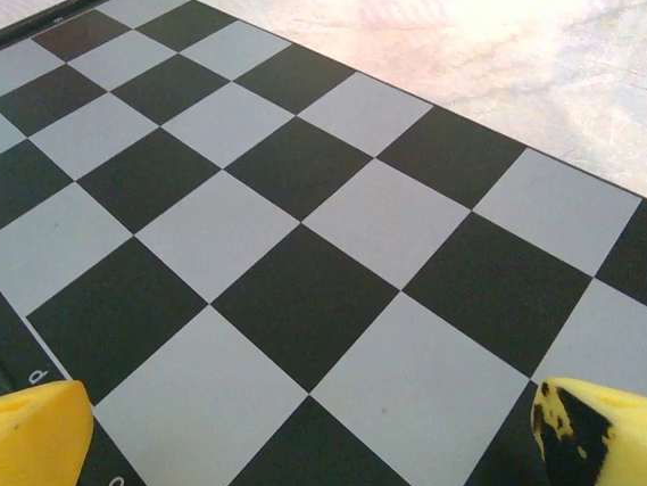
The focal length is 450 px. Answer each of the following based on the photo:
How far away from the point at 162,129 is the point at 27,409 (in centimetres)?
13.0

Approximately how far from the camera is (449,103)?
250 millimetres

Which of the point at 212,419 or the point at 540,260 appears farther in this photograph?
the point at 540,260

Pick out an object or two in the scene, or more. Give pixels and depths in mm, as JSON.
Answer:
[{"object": "chessboard", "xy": [287, 223], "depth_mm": 148}]

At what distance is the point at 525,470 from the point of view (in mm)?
104

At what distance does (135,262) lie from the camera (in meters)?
0.141

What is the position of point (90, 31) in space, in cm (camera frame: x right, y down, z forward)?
(-12.5, -11.3, 23.1)

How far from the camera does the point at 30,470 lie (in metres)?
0.073

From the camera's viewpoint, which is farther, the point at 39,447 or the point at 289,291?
the point at 289,291

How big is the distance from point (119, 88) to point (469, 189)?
0.158m

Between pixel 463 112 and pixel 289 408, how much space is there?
193mm

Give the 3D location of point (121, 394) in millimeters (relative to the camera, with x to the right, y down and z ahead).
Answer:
(-53, 40, 116)

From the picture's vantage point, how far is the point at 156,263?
0.460 feet

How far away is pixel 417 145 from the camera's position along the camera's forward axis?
169 millimetres

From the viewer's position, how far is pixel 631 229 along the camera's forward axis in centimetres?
14.3

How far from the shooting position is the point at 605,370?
4.62 inches

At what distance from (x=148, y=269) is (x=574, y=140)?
0.695 ft

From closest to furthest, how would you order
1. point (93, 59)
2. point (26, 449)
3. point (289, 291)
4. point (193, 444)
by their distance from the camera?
1. point (26, 449)
2. point (193, 444)
3. point (289, 291)
4. point (93, 59)
